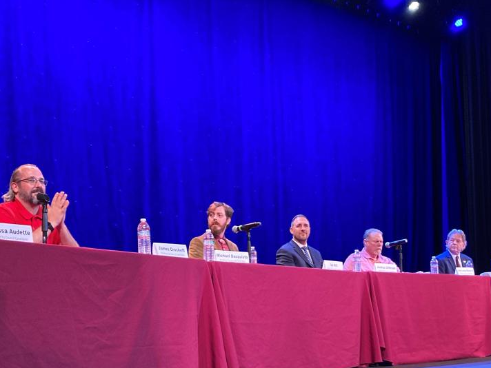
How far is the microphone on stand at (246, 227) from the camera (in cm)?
377.1
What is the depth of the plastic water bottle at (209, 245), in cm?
343.0
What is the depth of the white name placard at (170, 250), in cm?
306.4
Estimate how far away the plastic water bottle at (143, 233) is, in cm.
330.3
